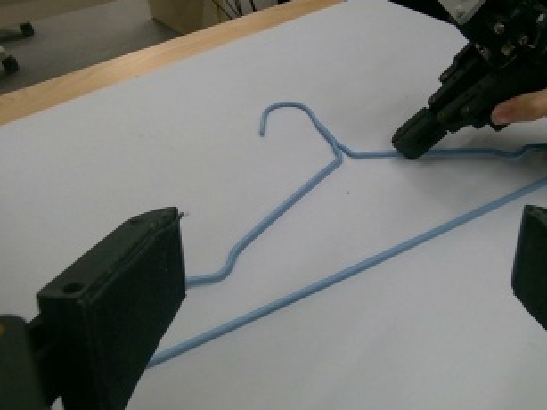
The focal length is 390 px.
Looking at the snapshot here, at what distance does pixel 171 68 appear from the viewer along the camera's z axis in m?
0.436

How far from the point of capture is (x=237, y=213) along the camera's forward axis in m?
0.289

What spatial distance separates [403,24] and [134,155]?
407 millimetres

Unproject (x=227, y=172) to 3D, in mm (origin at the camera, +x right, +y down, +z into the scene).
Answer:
(-37, -27, 320)

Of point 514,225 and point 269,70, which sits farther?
point 269,70

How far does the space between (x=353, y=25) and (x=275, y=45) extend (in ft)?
0.406

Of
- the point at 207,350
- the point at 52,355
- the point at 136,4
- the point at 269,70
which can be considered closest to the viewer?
the point at 52,355

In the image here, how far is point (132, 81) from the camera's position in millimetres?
419

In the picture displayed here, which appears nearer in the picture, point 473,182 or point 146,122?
point 473,182

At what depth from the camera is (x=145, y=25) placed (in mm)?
1910

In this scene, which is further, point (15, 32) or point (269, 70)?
point (15, 32)

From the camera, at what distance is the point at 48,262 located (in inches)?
10.40

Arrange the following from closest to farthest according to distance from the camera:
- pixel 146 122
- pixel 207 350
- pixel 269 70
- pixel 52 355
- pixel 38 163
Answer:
pixel 52 355, pixel 207 350, pixel 38 163, pixel 146 122, pixel 269 70

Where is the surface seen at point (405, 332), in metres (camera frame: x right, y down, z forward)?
(0.078, 0.075, 0.221)

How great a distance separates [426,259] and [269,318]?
0.113 metres

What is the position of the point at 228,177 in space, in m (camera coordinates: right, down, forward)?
(-0.035, -0.022, 0.315)

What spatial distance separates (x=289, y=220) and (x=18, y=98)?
0.342m

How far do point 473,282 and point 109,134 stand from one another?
0.319 metres

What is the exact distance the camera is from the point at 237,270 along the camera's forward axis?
25.5 centimetres

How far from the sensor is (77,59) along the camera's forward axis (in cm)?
168.5

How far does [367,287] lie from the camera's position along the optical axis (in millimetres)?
242

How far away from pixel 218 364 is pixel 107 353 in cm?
15.8

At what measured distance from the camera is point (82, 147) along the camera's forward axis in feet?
1.134
